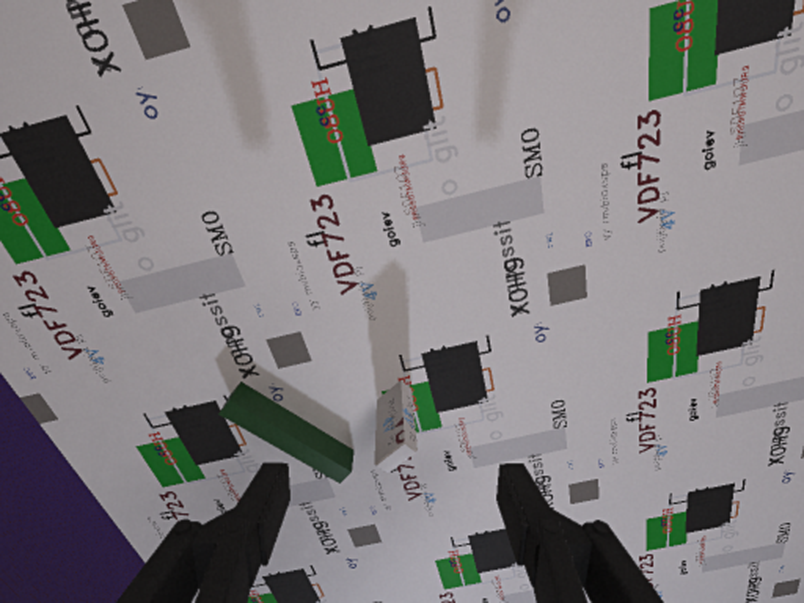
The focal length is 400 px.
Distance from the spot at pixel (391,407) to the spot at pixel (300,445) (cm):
6
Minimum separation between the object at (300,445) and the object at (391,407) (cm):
4
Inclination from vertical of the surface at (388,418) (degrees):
0
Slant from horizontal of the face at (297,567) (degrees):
0
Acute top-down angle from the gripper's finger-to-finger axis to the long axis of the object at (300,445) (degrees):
40
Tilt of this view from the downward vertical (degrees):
23
